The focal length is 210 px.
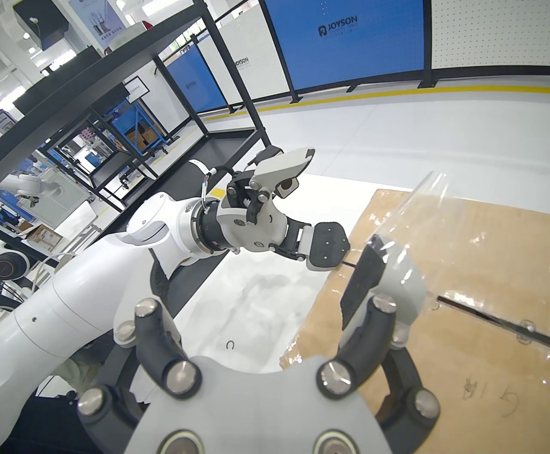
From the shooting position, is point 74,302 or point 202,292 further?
point 202,292

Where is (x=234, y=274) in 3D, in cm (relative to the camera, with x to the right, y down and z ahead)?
(-9.0, 11.2, 49.5)

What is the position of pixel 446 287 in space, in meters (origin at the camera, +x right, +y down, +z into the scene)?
(0.151, 0.051, 0.175)

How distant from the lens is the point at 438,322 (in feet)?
0.541

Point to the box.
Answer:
[473, 266]

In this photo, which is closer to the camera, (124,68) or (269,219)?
(269,219)

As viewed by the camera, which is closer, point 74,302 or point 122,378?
point 122,378

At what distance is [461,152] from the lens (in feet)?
3.925

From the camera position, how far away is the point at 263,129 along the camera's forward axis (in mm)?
689

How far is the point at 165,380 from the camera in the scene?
63mm

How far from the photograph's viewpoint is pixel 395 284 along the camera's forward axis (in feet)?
0.249

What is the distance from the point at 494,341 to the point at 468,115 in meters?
1.924

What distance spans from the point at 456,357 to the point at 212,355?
15.20 inches

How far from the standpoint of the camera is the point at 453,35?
1.387 m

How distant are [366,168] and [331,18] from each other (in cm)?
148.2

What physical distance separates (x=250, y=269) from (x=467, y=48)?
2.341m

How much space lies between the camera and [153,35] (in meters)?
0.418

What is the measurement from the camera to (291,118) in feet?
7.826
